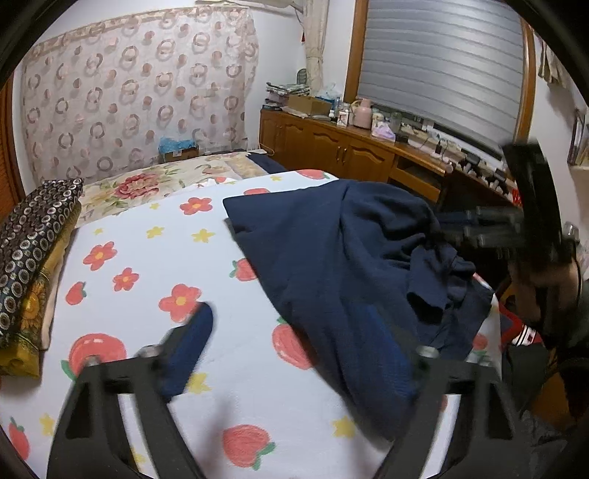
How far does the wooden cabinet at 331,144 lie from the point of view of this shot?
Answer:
Approximately 147.9 centimetres.
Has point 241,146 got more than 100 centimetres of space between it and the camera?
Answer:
yes
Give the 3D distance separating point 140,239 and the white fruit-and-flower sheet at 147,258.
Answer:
4.2 centimetres or so.
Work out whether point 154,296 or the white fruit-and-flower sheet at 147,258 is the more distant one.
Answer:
That's the white fruit-and-flower sheet at 147,258.
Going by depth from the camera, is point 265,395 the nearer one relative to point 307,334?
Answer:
yes
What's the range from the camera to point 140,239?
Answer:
Maybe 25.3 centimetres.
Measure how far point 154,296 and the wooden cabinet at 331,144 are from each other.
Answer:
About 156.8 centimetres, straight-line.
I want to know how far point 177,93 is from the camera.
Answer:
Around 143.7 centimetres.
